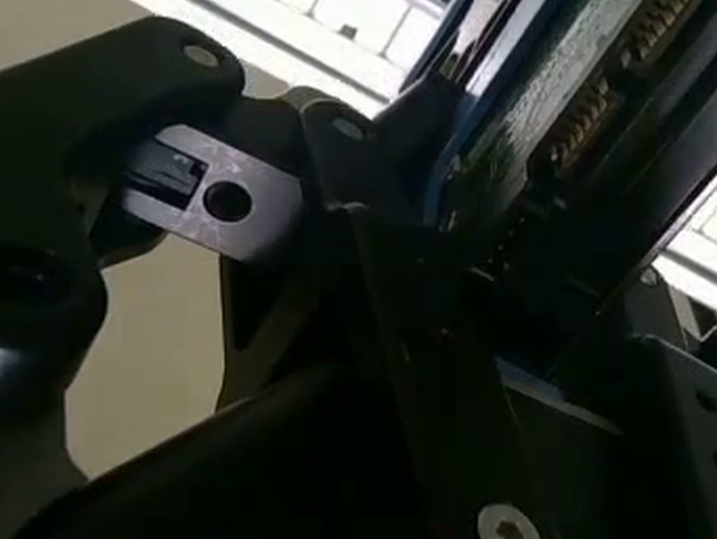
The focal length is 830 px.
1. At what distance from the camera does point (256, 63) appear? Tell me briefly.
41.0 cm or so.
2. depth from camera for point (533, 95)
Tell me briefly.
It's about 10.9 cm away.
3. What distance separates point (57, 124) from the camera? Tell me briefly.
Roughly 8.6 cm from the viewpoint.
